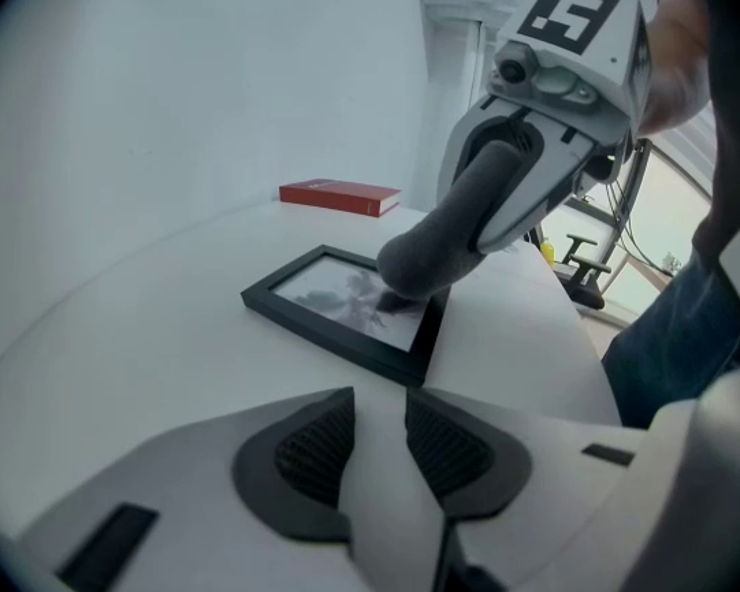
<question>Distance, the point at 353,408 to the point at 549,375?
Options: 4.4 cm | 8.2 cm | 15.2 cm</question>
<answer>15.2 cm</answer>
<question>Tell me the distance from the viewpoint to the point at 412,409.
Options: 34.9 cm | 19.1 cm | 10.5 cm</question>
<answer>10.5 cm</answer>
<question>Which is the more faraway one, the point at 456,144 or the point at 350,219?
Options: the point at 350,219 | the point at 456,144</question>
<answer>the point at 350,219</answer>
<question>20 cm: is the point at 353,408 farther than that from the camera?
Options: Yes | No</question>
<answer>No</answer>
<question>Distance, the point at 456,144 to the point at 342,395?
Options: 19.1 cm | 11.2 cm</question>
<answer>19.1 cm</answer>
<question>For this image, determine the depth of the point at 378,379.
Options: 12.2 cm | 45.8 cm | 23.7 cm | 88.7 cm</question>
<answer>12.2 cm</answer>
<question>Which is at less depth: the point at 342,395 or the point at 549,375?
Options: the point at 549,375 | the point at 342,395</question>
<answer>the point at 342,395</answer>
